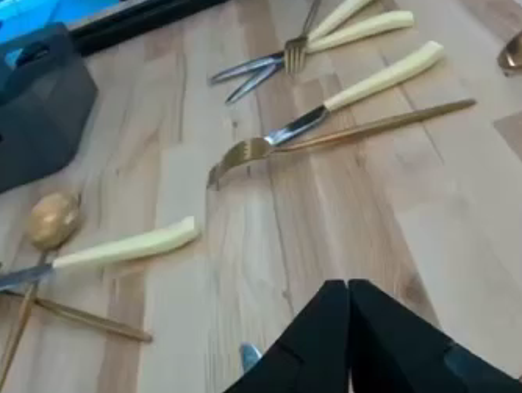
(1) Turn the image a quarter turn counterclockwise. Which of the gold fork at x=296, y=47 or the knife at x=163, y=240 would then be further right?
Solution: The knife
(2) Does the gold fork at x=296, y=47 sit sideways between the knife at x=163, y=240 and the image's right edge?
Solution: Yes
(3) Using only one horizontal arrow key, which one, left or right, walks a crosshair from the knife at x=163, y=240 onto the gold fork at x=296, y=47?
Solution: Right
